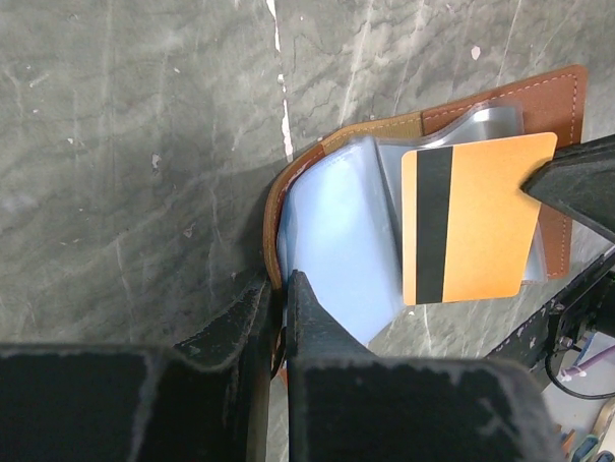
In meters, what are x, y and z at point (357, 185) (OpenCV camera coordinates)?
(0.020, -0.018, 0.159)

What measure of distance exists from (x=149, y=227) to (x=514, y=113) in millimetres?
135

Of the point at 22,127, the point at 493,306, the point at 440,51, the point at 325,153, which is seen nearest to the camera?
the point at 22,127

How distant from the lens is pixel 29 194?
101 millimetres

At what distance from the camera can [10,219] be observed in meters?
0.100

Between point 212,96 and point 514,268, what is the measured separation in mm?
145

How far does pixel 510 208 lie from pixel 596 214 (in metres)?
0.029

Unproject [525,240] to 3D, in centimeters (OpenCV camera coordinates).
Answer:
(9.1, 0.4, 16.8)

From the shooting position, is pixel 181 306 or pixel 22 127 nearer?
pixel 22 127

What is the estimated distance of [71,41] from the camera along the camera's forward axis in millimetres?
98

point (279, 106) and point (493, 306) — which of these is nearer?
point (279, 106)

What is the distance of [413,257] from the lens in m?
0.173

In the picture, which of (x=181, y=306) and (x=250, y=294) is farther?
(x=181, y=306)

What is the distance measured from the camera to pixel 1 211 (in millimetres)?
99

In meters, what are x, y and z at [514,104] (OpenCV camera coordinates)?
(0.076, -0.046, 0.145)

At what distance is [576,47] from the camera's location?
26.1 cm

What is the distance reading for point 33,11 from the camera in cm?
9.2

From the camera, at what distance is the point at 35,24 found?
0.304 ft

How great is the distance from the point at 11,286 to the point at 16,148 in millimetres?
37

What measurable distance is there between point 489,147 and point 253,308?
0.337 ft

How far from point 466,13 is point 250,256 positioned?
151 mm

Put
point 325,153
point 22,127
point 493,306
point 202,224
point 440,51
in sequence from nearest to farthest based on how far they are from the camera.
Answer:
point 22,127
point 202,224
point 325,153
point 440,51
point 493,306

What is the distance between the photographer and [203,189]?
131mm
